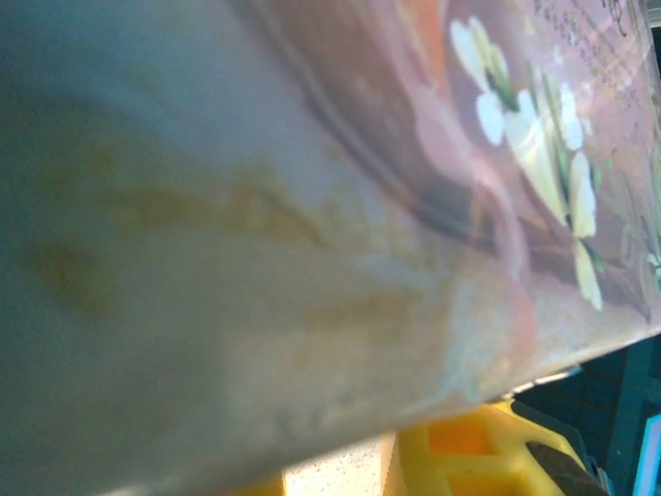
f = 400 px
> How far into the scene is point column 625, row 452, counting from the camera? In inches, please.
20.1 inches
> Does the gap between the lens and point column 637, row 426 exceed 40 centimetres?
yes
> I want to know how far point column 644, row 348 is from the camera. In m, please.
0.513 metres
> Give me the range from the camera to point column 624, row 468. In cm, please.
50.9 centimetres
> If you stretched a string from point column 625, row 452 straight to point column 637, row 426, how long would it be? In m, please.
0.038 metres
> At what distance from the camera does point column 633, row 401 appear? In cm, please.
51.2 centimetres
